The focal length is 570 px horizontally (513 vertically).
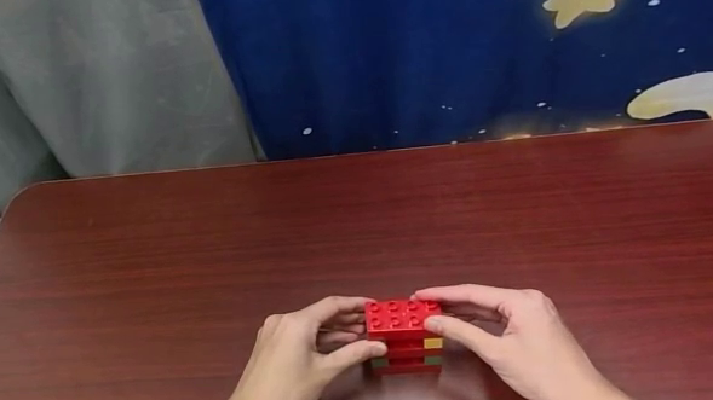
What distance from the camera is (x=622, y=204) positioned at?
683mm

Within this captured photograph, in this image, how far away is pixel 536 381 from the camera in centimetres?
42.8

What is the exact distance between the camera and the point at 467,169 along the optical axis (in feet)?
2.411

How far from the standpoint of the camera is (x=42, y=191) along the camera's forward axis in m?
0.782

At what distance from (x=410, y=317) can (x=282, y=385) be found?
0.123 m

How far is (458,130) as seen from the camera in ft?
2.480

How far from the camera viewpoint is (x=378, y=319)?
1.598 feet

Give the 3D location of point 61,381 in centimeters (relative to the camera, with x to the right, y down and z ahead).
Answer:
(-30.4, 20.8, 55.6)

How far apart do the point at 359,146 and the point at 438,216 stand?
16.2 centimetres

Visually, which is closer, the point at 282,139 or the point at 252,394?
the point at 252,394

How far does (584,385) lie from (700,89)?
47.0 cm

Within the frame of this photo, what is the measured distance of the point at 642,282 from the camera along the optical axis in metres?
0.609

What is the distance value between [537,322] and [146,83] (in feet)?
1.644

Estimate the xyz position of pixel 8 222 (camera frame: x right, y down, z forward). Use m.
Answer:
(-0.477, 0.034, 0.732)

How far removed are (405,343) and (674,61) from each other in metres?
0.466

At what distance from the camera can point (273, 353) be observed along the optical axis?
45.0 cm

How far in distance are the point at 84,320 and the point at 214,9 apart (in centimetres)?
40.1

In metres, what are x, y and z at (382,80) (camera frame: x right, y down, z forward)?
(0.028, -0.156, 0.681)

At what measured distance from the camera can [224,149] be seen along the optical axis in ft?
2.461
